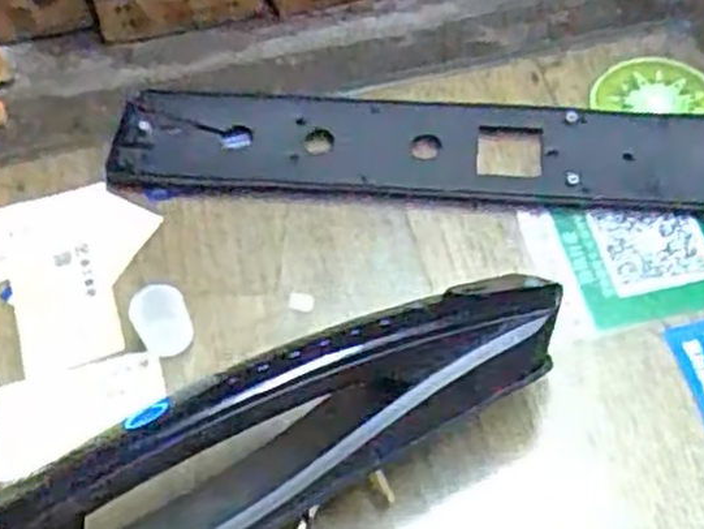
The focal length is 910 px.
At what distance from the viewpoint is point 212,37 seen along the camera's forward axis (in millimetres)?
2176

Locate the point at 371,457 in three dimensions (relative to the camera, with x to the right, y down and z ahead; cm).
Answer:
(0.9, 8.6, 40.4)

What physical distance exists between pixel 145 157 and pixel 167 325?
0.15 m

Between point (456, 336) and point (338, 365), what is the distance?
0.06 m

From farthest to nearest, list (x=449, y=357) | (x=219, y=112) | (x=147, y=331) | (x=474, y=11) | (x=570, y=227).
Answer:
(x=474, y=11) → (x=219, y=112) → (x=570, y=227) → (x=147, y=331) → (x=449, y=357)

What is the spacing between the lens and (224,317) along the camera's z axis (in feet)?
1.72

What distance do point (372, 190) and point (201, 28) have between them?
5.543 ft

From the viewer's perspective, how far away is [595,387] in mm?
478

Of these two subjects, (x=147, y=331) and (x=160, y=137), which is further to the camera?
(x=160, y=137)

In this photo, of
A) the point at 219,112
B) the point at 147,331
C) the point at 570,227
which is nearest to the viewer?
the point at 147,331

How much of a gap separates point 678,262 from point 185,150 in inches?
12.50

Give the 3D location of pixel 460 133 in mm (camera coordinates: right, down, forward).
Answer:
(70, -85, 587)

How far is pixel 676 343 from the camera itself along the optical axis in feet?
1.65

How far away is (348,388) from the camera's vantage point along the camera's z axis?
1.323ft

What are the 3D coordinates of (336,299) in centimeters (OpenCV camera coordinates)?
(-0.9, 2.0, 52.9)

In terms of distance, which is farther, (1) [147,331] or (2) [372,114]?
(2) [372,114]

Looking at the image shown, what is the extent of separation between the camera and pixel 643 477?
455mm

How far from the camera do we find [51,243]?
55.3cm

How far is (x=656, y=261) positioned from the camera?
0.54m

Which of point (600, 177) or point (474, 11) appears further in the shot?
point (474, 11)

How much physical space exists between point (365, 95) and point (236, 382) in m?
0.27

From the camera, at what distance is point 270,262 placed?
53.9 centimetres

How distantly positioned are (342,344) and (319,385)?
26mm
